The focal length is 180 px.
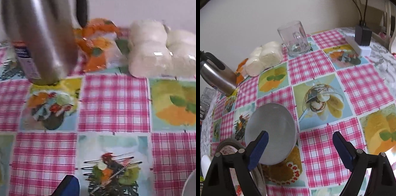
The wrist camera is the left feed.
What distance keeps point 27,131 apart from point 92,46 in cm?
20.1

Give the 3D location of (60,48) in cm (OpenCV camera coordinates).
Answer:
(-7.2, -9.2, 32.2)

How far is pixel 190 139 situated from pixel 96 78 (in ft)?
0.688

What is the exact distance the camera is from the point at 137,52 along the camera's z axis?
304 mm

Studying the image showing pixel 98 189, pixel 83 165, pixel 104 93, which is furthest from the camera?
pixel 104 93

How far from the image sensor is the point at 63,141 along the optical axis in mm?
295

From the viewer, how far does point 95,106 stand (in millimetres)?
322

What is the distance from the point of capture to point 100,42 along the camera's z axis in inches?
14.09

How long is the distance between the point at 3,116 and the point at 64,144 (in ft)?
0.512

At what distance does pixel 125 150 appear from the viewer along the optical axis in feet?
0.897

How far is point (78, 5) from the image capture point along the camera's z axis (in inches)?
9.47

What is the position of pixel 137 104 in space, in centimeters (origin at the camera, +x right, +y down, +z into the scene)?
(7.0, 1.1, 31.5)

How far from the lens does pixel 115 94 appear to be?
1.086 ft

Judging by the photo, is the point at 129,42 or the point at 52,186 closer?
the point at 52,186

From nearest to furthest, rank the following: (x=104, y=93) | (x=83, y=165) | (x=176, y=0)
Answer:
(x=83, y=165)
(x=104, y=93)
(x=176, y=0)

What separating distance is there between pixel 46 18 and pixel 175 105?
0.891ft

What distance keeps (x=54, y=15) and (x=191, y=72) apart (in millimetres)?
273

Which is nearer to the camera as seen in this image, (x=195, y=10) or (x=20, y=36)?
(x=20, y=36)

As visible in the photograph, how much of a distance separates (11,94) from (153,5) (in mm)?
396

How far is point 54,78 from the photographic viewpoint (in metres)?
0.360

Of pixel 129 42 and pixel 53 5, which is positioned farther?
pixel 129 42

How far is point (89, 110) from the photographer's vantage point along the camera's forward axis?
320mm

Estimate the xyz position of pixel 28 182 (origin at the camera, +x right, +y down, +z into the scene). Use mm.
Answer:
(-123, 130, 262)
